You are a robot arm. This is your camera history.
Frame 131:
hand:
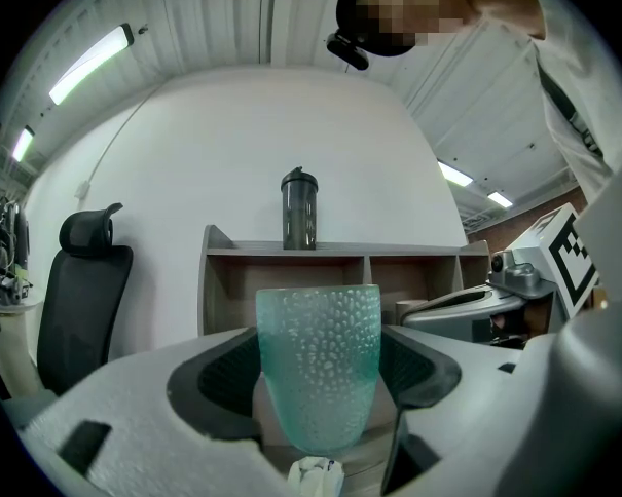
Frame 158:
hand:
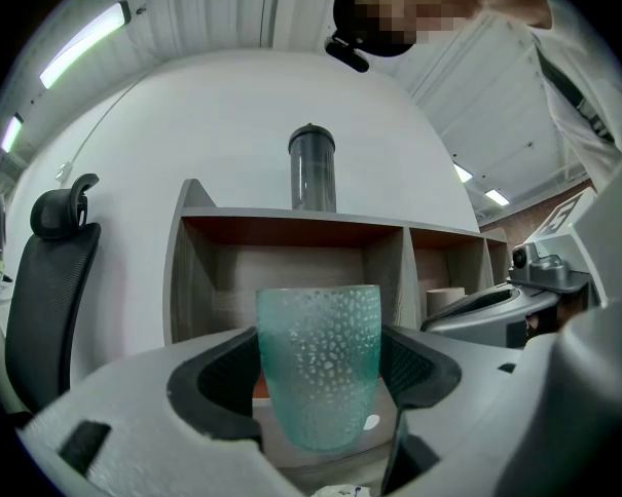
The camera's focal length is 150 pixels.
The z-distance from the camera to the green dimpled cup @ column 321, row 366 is 5.8 cm.
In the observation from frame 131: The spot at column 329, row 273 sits 40.5 cm from the camera.
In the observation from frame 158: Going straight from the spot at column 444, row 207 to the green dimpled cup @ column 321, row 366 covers 63.6 cm.
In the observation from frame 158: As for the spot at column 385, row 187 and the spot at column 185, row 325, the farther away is the spot at column 385, row 187.
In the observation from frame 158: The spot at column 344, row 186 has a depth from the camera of 36.5 cm.
